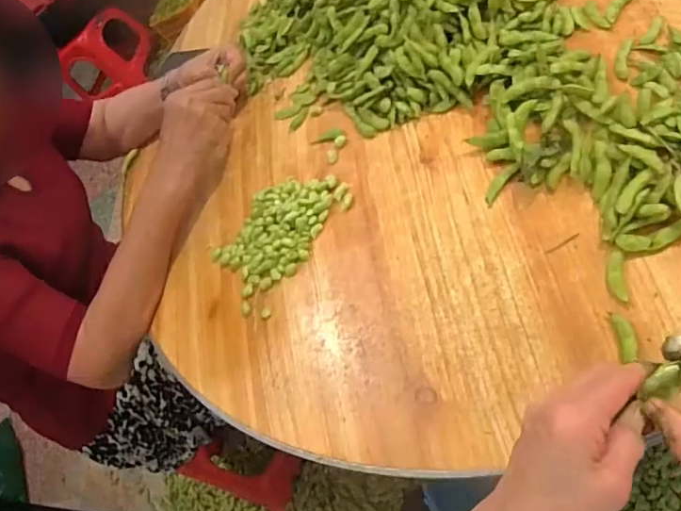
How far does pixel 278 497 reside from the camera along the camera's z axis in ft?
4.26

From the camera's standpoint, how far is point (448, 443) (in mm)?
411

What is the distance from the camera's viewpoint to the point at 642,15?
0.49m

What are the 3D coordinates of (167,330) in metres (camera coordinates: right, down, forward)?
(-0.206, 0.077, 0.653)

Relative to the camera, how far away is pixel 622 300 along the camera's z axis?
0.38 meters

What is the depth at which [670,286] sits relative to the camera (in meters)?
0.37

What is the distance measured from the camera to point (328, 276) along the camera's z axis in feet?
1.78

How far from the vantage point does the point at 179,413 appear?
0.88m

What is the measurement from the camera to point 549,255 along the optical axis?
1.413 feet

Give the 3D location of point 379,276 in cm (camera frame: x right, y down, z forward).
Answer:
(3.5, 1.8, 51.1)

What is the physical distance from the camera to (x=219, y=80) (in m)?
0.69

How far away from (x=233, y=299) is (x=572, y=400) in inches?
15.86

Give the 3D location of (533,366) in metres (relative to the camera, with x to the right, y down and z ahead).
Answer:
(0.140, 0.081, 0.401)
